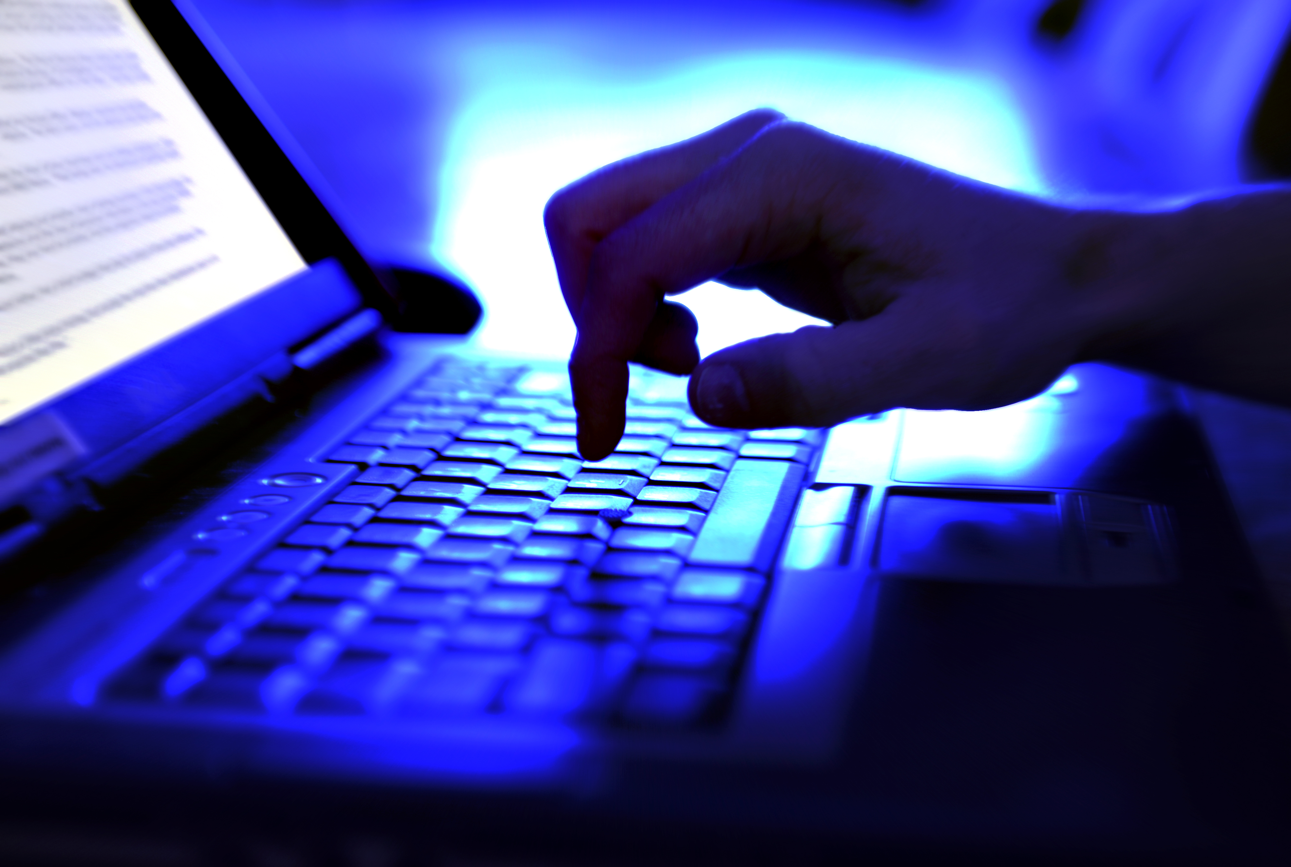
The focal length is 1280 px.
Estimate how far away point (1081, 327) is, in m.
0.306
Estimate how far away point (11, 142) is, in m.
0.330
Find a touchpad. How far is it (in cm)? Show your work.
Position in the image: (974, 537)
Endpoints: (883, 529), (1062, 544)
Span in the image = √((1062 - 883)² + (544 - 529)²) = 180 px
Real span ≈ 4.1 cm
Distance from the camera = focal length · real span / span in the image = 1280 · 4.1 / 180 = 29.2 cm
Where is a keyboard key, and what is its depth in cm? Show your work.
Position in the image: (569, 677)
Endpoints: (502, 698), (635, 657)
Span in the image = √((635 - 502)² + (698 - 657)²) = 139 px
Real span ≈ 2.6 cm
Distance from the camera = focal length · real span / span in the image = 1280 · 2.6 / 139 = 23.9 cm
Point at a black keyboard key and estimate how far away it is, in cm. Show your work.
Position in the image: (749, 515)
Endpoints: (714, 565), (786, 461)
Span in the image = √((786 - 714)² + (565 - 461)²) = 126 px
Real span ≈ 3.0 cm
Distance from the camera = focal length · real span / span in the image = 1280 · 3.0 / 126 = 30.5 cm
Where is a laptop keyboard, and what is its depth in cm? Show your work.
Position in the image: (502, 569)
Endpoints: (110, 683), (792, 502)
Span in the image = √((792 - 110)² + (683 - 502)²) = 706 px
Real span ≈ 15.3 cm
Distance from the camera = focal length · real span / span in the image = 1280 · 15.3 / 706 = 27.7 cm
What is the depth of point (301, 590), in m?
0.274
